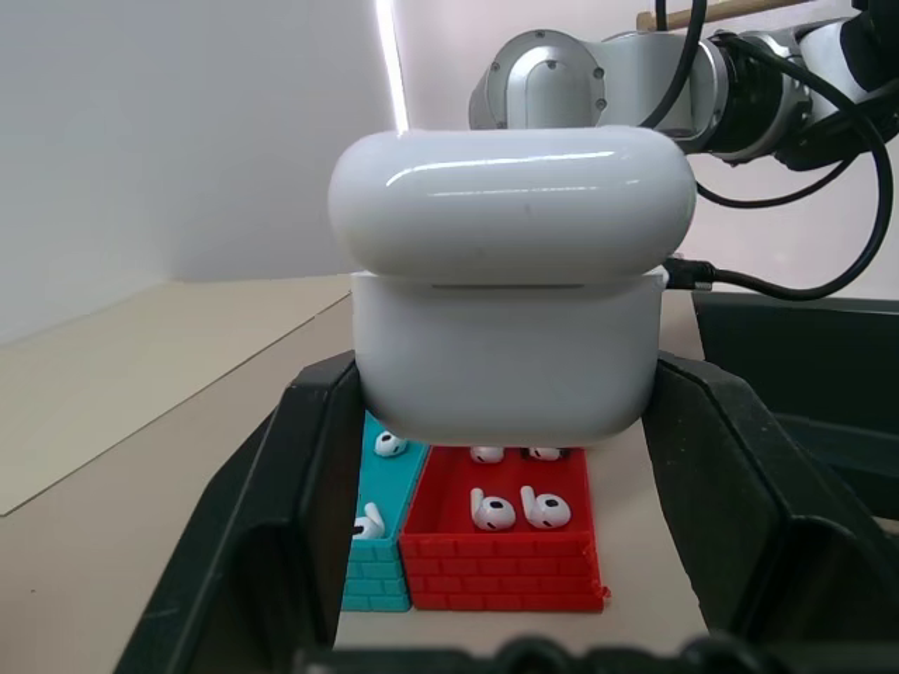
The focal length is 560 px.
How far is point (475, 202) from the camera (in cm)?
7.1
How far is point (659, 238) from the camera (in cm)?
7.2
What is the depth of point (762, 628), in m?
0.065
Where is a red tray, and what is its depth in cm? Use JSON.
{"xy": [464, 567], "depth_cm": 19.9}
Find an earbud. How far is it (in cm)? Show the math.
Pixel: (492, 511)
Edges: (471, 509), (513, 509)
Size in the image = 513 − 471 = 42 px
Actual size ≈ 1.9 cm
Distance = focal length × actual size ÷ size in the image = 560 × 1.9 ÷ 42 = 25.3 cm
